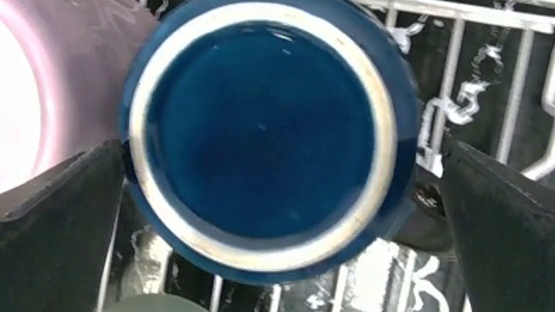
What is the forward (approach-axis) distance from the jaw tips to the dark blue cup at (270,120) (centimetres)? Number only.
0.5
